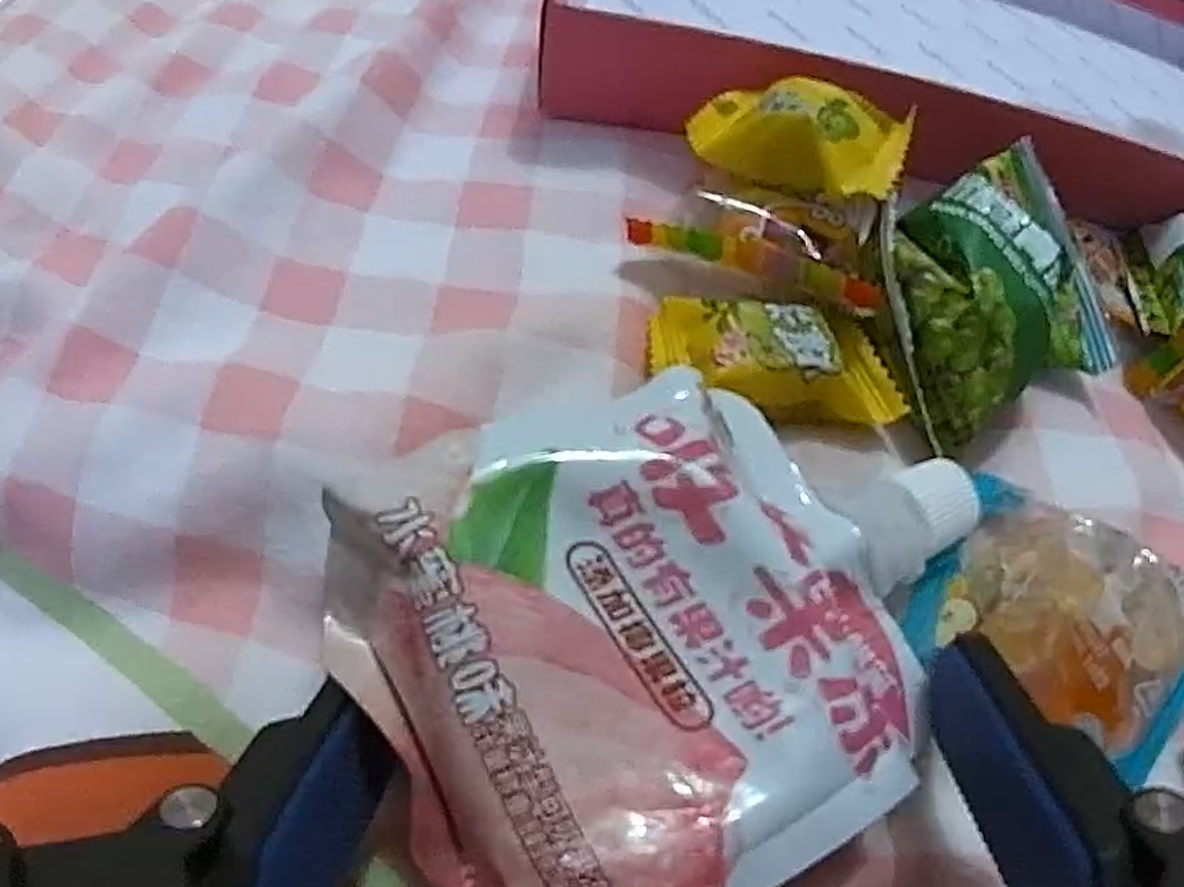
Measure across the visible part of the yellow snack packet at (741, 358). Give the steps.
True size ≈ 4.6 cm
Edges: (648, 353), (885, 367)
Size in the image = √((885 - 648)² + (367 - 353)²) = 237 px
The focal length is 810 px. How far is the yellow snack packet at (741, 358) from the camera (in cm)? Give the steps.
Distance = focal length · true size / size in the image = 810 · 4.6 / 237 = 15.7 cm
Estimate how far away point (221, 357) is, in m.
0.139
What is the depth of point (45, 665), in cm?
10.5
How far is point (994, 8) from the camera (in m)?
0.286
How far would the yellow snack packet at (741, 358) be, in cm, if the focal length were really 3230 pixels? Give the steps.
Distance = focal length · true size / size in the image = 3230 · 4.6 / 237 = 62.7 cm
